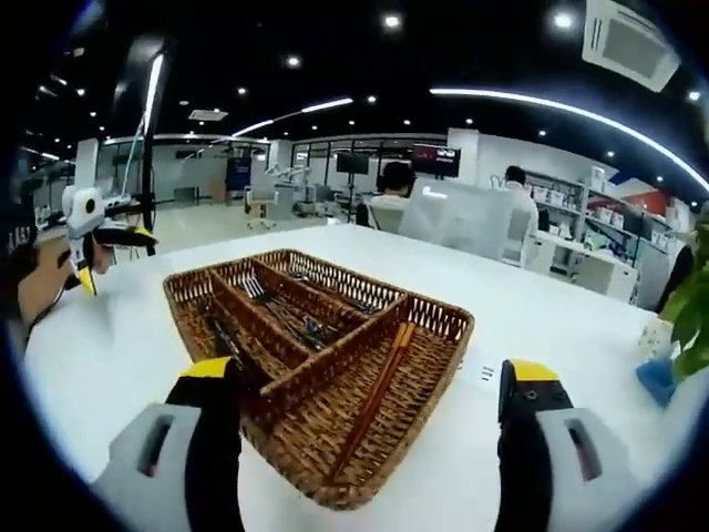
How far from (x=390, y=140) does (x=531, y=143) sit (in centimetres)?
310.9

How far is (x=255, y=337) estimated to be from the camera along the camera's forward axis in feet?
0.788

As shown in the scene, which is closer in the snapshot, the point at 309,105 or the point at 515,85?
the point at 515,85

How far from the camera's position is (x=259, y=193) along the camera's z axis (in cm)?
396.0

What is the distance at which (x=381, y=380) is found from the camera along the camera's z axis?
0.672 ft

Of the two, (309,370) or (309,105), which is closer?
(309,370)

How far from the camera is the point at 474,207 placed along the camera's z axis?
85.3 cm

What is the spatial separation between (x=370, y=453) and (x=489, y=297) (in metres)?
0.395

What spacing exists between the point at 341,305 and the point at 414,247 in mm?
532

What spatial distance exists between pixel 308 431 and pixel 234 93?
506.1 cm

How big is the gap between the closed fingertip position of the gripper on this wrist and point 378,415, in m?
0.088

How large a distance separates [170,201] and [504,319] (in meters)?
6.051

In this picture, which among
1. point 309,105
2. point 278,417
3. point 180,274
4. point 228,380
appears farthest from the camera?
point 309,105

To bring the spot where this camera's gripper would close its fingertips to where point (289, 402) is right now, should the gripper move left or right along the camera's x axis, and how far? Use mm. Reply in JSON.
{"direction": "left", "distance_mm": 74}

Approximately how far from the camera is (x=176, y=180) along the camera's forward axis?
385.9 cm

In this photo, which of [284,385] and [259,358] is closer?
[284,385]

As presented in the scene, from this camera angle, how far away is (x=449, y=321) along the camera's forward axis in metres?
0.280

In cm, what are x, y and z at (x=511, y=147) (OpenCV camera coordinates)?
(280.1, -215.1, 355.3)

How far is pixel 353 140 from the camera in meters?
5.020

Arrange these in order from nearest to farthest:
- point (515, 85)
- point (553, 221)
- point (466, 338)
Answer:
point (466, 338), point (515, 85), point (553, 221)

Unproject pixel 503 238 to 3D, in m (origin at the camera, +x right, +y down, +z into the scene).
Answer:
(0.515, -0.076, 0.777)

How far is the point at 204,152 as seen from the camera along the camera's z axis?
4234 mm

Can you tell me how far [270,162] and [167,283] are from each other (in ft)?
19.454

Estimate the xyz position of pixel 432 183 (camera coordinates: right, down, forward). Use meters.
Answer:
(0.291, -0.333, 0.970)

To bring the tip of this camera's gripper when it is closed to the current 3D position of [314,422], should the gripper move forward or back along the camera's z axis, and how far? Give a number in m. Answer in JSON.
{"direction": "forward", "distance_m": 0.026}

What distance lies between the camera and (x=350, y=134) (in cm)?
499.1

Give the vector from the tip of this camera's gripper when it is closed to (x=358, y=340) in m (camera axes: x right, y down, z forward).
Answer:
(-0.019, 0.025, 0.094)
